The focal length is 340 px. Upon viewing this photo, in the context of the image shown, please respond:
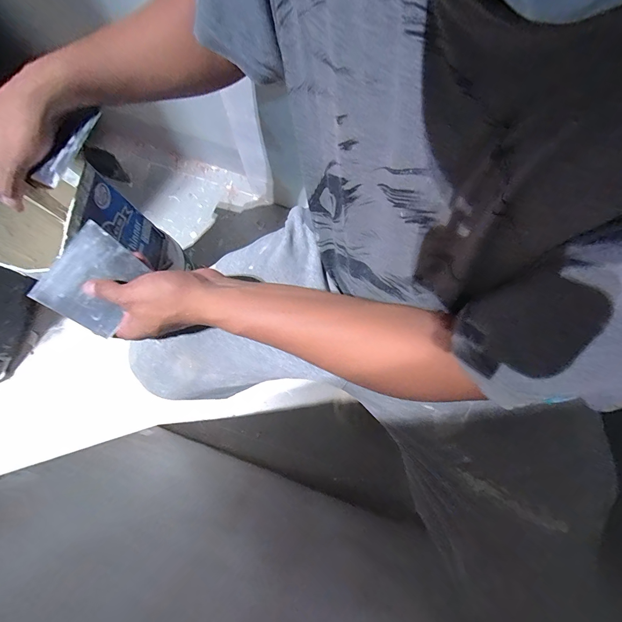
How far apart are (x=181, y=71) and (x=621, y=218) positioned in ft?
1.455

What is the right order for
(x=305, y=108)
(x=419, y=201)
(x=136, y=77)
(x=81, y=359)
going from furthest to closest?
1. (x=81, y=359)
2. (x=136, y=77)
3. (x=305, y=108)
4. (x=419, y=201)

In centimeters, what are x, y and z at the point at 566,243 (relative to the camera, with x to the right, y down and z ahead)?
(13.7, -3.6, 17.9)

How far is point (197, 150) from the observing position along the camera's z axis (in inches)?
32.88

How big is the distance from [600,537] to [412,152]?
37.6 cm

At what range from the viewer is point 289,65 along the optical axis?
0.258 m

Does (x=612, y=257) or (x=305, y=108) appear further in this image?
(x=305, y=108)

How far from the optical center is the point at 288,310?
0.296m

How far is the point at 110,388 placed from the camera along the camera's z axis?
3.305ft

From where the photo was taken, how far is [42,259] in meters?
0.492

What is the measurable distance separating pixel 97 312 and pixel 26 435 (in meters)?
0.835

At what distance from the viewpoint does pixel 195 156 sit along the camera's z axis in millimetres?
879

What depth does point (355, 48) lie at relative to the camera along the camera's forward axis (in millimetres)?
204

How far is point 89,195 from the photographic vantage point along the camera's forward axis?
1.433ft

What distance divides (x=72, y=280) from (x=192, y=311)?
142 millimetres

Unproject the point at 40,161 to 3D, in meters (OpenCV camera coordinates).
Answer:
(-0.288, -0.159, 0.356)

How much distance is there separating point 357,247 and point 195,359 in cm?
21.2

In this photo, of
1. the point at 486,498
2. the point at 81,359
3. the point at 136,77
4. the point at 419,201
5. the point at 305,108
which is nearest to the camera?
the point at 419,201

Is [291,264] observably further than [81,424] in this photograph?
No

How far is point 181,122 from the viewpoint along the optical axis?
70.0 centimetres

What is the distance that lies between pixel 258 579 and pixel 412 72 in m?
0.525

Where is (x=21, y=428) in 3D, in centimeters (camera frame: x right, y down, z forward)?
(-75.3, 30.5, 87.1)
